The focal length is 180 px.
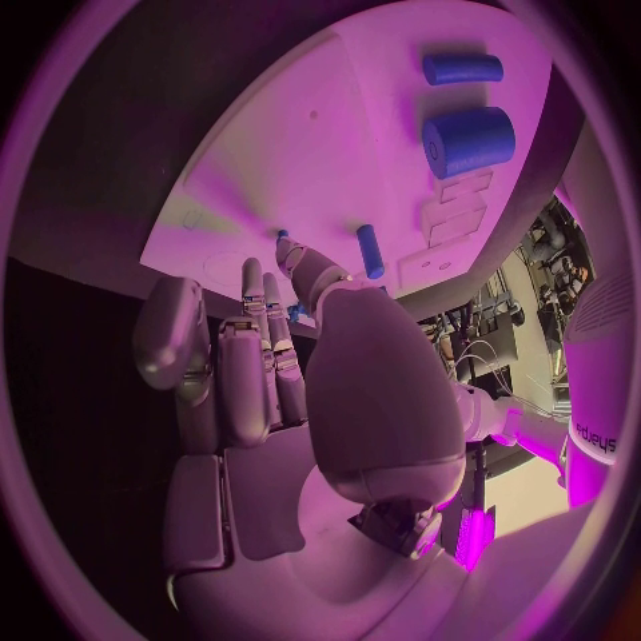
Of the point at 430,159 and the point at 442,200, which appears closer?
the point at 430,159

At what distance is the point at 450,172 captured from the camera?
0.254 feet

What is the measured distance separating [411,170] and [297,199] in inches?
3.70

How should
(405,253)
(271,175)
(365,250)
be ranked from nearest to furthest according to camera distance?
1. (271,175)
2. (365,250)
3. (405,253)

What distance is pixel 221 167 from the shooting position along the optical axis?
0.290ft

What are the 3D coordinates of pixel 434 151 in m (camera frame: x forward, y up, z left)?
(0.080, 0.085, -0.075)

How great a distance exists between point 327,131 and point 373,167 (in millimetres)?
43

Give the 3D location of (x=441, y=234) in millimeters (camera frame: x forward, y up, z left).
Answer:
(156, 73, -134)

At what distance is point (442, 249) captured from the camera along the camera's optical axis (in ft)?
0.67

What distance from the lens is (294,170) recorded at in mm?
105

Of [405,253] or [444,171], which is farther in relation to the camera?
[405,253]

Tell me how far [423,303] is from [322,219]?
1.427 ft

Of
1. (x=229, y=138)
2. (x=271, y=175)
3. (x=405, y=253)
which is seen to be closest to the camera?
(x=229, y=138)

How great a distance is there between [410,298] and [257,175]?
0.40 meters

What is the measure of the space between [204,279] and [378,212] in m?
0.20

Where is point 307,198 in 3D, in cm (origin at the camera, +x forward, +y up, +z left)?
(12.8, 7.6, 0.6)

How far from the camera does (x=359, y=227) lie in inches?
6.56

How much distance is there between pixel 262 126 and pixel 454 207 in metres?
0.17

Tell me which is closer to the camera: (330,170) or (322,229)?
(330,170)

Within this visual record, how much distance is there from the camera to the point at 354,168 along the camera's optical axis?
110 millimetres

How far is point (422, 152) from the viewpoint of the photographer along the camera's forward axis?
98mm

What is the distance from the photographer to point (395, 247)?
20.3 centimetres

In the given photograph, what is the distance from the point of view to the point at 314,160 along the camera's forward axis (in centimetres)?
10.1
